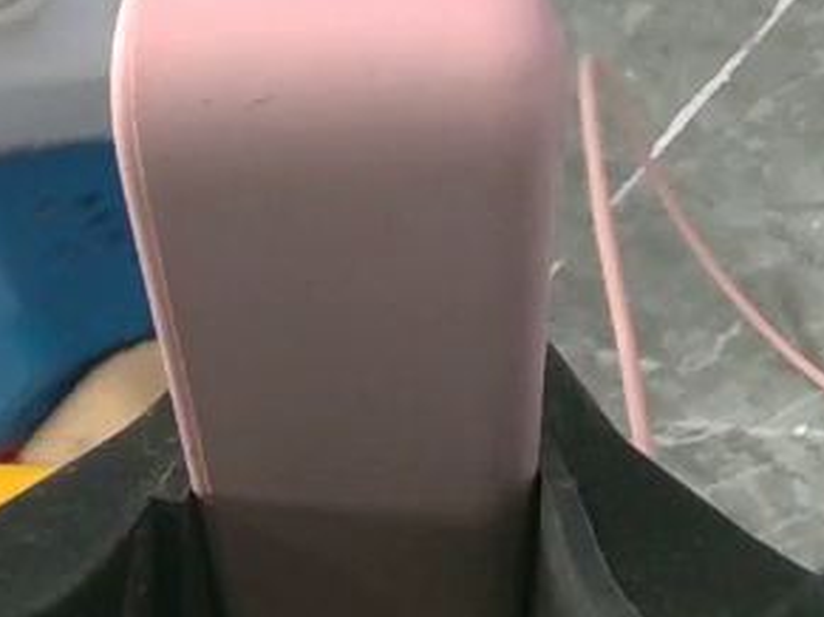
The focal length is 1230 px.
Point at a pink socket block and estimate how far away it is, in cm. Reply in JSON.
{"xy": [352, 100], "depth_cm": 7.3}
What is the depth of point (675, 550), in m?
0.09
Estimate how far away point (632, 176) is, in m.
0.35
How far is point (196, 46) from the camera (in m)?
0.07
